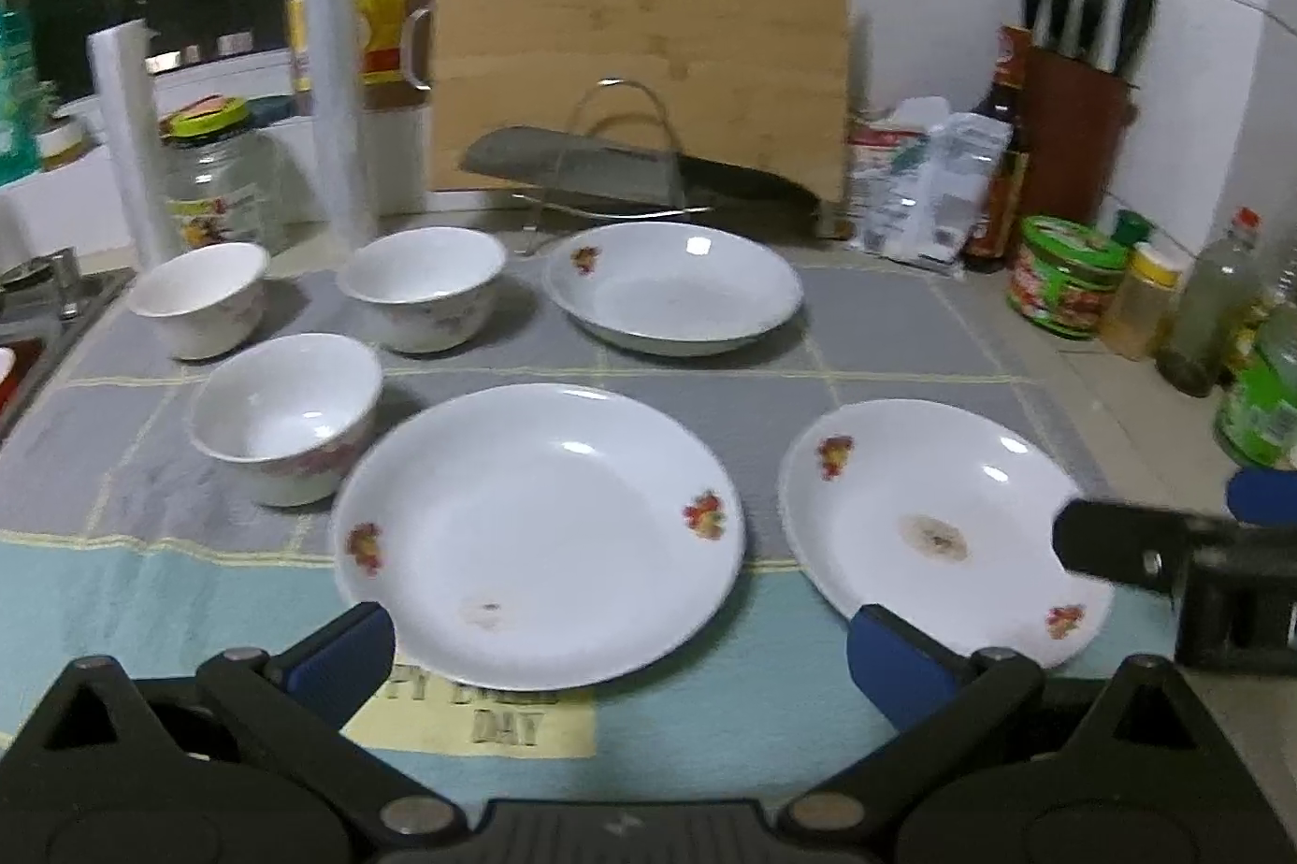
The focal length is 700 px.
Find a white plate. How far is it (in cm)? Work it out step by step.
Pixel: (544, 536)
Opposite edges: (331, 537), (743, 537)
Size in pixels = 743 − 331 = 412 px
True size ≈ 18.0 cm
Distance = focal length × true size / size in pixels = 700 × 18.0 / 412 = 30.6 cm
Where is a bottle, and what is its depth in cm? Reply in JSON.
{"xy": [991, 245], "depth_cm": 57.4}
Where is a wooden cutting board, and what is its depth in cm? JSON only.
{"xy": [731, 17], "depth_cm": 49.5}
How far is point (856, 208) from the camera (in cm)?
59.2
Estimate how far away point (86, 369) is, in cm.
42.1
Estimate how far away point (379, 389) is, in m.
0.329
